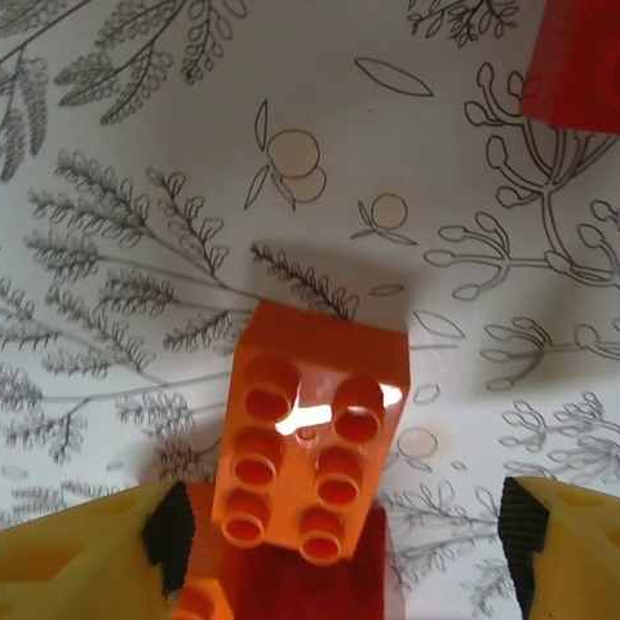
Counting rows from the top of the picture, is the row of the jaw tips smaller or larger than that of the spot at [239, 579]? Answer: smaller
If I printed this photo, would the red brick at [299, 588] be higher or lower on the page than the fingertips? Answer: lower
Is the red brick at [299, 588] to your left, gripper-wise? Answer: yep
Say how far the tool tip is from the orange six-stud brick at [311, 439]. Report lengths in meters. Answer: 0.013
